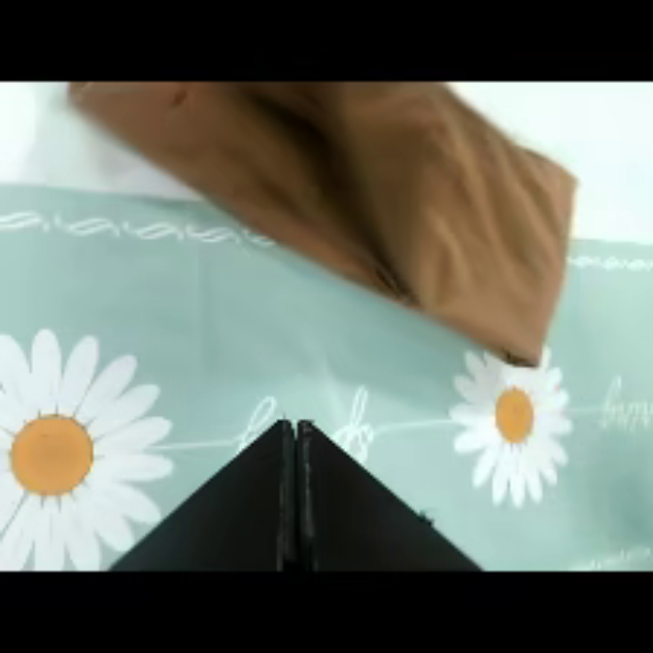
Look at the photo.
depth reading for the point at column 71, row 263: 35 cm
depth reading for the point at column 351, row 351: 43 cm
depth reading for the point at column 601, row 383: 56 cm
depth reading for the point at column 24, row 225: 34 cm
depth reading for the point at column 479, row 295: 49 cm
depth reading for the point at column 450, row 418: 47 cm
